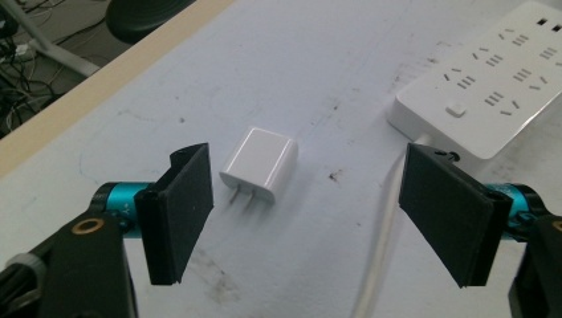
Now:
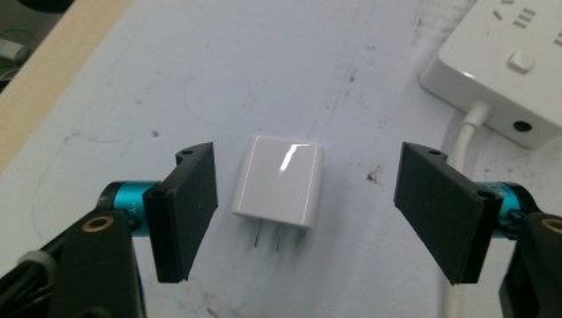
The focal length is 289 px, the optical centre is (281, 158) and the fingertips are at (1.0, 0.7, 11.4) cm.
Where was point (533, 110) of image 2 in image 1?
[459, 143]
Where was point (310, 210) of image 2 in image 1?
[275, 180]
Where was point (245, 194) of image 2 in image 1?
[235, 162]
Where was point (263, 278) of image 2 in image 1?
[230, 231]
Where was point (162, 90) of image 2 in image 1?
[195, 93]
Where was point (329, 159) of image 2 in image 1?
[303, 158]
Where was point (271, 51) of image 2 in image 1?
[281, 80]
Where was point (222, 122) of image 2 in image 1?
[232, 120]
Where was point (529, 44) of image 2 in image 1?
[466, 99]
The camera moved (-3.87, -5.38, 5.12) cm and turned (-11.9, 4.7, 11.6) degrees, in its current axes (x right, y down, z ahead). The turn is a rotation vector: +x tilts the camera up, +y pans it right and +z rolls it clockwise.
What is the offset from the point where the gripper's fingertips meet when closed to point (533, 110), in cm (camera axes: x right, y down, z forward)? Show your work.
Same point in image 1: (459, 143)
Lens distortion: small
With the camera's turn undone = (459, 143) rotated by (11.9, -4.7, -11.6) degrees = (422, 50)
Disparity in x = 422 - 533 = -111 px
Pixels from centre = 422 - 281 = 141 px
Depth = (focal length * move right - pixels from centre * move ahead) / disparity = (289 * (-3.87) - 141 * 5.12) / (-111) = (-1118.43 - 721.92) / (-111) = -1840.35 / (-111) = 16.6 cm
Right of the camera ~ 14.7 cm
Down from the camera ~ -2.8 cm
From the fingertips = (right, down, depth) - fingertips = (14.7, -2.8, 16.6) - (1.0, 0.7, 11.4) = (13.7, -3.5, 5.2) cm
If I closed now, would that point be between the fingertips? no
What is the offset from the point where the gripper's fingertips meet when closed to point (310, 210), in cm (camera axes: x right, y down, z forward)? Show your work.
Same point in image 1: (275, 180)
Lens distortion: small
With the camera's turn undone = (275, 180) rotated by (11.9, -4.7, -11.6) degrees = (250, 123)
Disparity in y = 123 - 210 = -87 px
Pixels from centre = 123 - 158 = -35 px
Depth = (focal length * move down - pixels from centre * move ahead) / disparity = (289 * (-5.38) - (-35) * 5.12) / (-87) = (-1554.82 - (-179.2)) / (-87) = -1375.62 / (-87) = 15.8 cm
Right of the camera = (x - centre x) * depth / focal length = (310 - 281) * 15.8 / 289 = 1.6 cm
Down from the camera = (y - centre y) * depth / focal length = (210 - 158) * 15.8 / 289 = 2.8 cm
From the fingertips = (right, down, depth) - fingertips = (1.6, 2.8, 15.8) - (1.0, 0.7, 11.4) = (0.6, 2.1, 4.4) cm
If I closed now, would that point be between the fingertips? no
